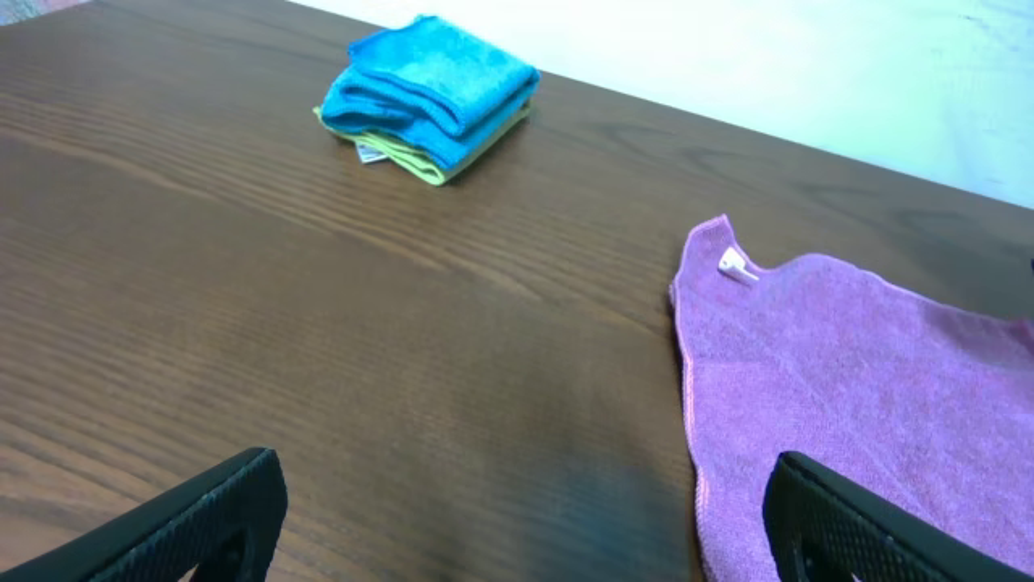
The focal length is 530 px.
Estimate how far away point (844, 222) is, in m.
0.459
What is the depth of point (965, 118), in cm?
52.2
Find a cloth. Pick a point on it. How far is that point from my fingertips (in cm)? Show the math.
Where the fingertips would meet: pixel (515, 478), depth ~ 9.5 cm
Cloth: pixel (432, 88), depth ~ 35.1 cm
Ahead = object depth - fingertip depth = 35.1 - 9.5 = 25.6 cm
Right of the fingertips ~ -5.9 cm
Down from the fingertips ~ -17.1 cm
Distance = sqrt(ahead**2 + right**2 + down**2) = sqrt(25.6**2 + (-5.9)**2 + (-17.1)**2) = 31.3 cm
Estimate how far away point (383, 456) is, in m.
0.236
